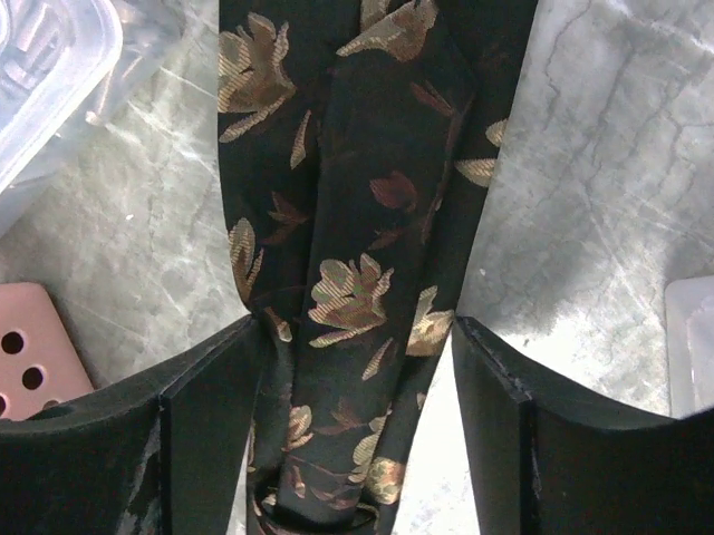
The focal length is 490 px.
**At what distance from the camera does the point at [31, 256] appear? (in centimeters) Answer in JSON.**
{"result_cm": 18.5}

**I wonder if the point at [50, 482] is further away from the camera than the point at [484, 508]. Answer in JSON.**
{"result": false}

**Which has more distance from the camera: the point at [471, 412] or the point at [282, 379]? Answer in JSON.**
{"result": "point at [282, 379]"}

